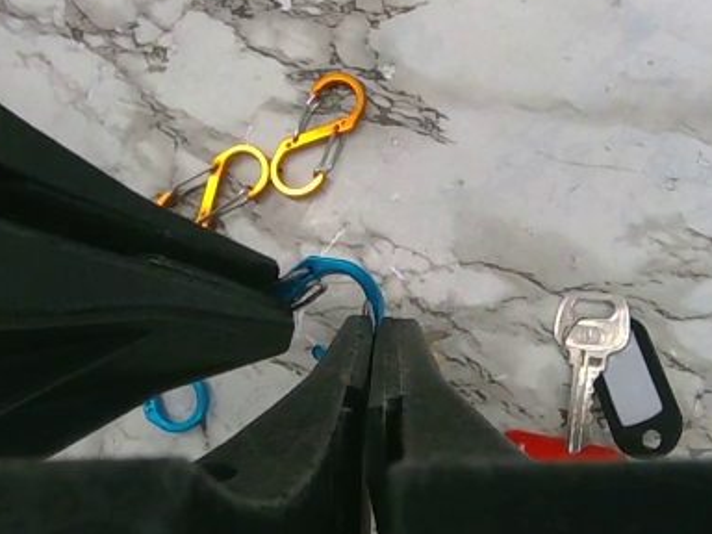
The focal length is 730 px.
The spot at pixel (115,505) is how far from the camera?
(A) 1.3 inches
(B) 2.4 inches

A

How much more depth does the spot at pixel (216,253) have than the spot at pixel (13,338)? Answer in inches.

0.9 inches

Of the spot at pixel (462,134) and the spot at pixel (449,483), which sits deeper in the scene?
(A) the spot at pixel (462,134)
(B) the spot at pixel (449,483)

A

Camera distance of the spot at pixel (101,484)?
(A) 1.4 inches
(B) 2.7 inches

A

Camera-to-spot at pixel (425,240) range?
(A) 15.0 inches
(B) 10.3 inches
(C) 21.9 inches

B

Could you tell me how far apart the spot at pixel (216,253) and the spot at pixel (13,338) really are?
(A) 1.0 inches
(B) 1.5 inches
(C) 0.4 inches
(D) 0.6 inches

B

